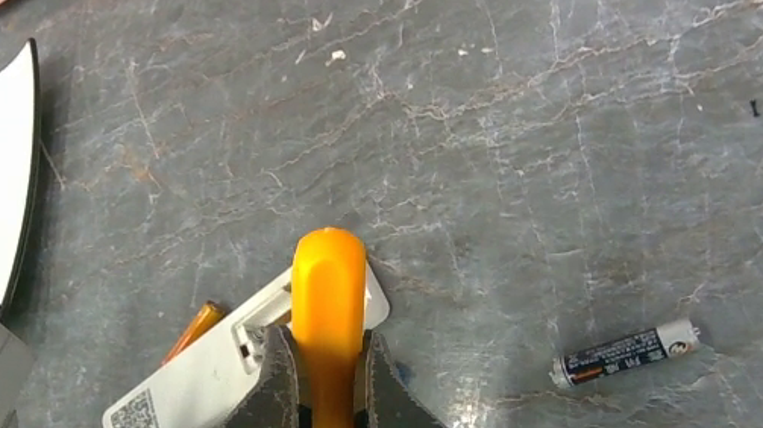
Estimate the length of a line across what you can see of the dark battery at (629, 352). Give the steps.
Actual size ≈ 4.3 cm
Edge pixels: (553, 375), (698, 332)
Size in pixels = √((698 - 553)² + (375 - 332)²) = 151 px
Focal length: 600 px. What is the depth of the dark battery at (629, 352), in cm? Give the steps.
Depth = focal length × actual size / size in pixels = 600 × 4.3 / 151 = 17.1 cm
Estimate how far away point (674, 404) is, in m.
0.18
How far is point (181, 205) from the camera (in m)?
0.31
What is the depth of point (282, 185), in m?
0.28
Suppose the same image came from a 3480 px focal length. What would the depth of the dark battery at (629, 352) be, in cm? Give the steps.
Depth = focal length × actual size / size in pixels = 3480 × 4.3 / 151 = 99.1 cm
